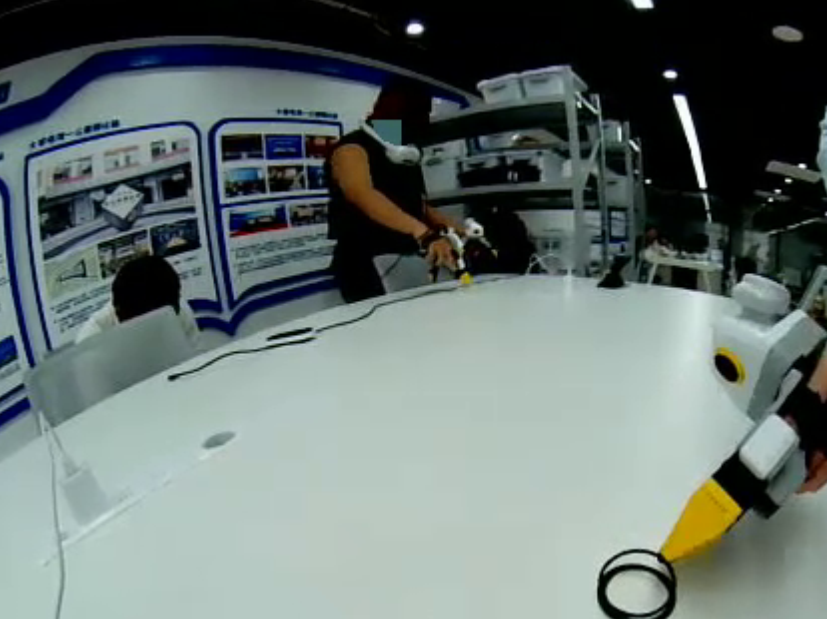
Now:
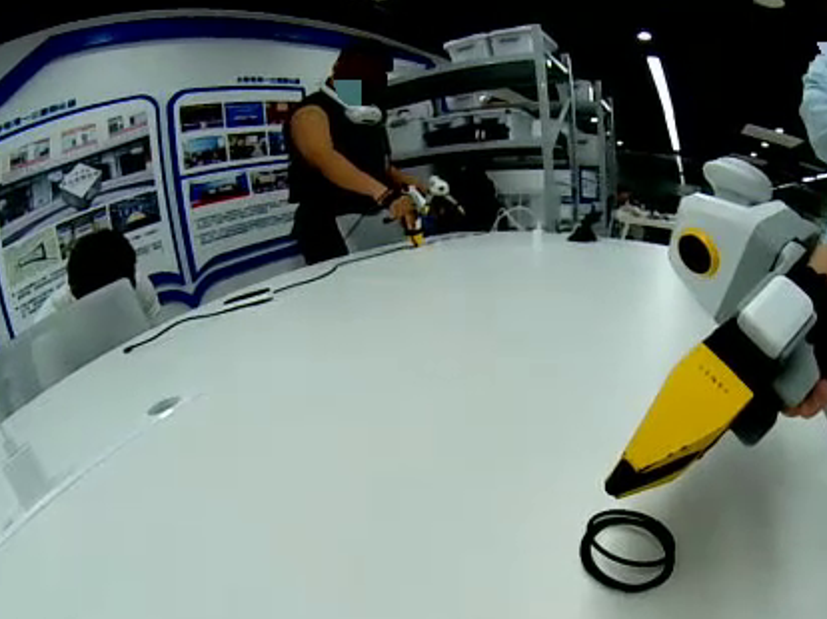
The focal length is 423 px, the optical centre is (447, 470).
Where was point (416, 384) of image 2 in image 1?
[458, 436]
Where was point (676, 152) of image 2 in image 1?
[702, 190]
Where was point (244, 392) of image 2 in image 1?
[297, 432]
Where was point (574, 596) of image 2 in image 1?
out of view
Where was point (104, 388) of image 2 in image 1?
[152, 413]
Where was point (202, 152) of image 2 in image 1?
[243, 183]
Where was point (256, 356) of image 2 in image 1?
[305, 397]
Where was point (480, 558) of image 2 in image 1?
[515, 594]
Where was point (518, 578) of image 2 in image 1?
[546, 611]
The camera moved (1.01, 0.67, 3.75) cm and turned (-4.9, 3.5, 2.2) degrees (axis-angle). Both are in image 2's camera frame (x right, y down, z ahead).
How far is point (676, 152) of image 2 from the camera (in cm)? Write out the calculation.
Same point in image 1: (702, 190)
Lens distortion: too large to triangulate
Depth ~ 412.6 cm
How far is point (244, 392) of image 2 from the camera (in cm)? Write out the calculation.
Same point in image 1: (297, 432)
Lens distortion: too large to triangulate
Depth ~ 36.6 cm
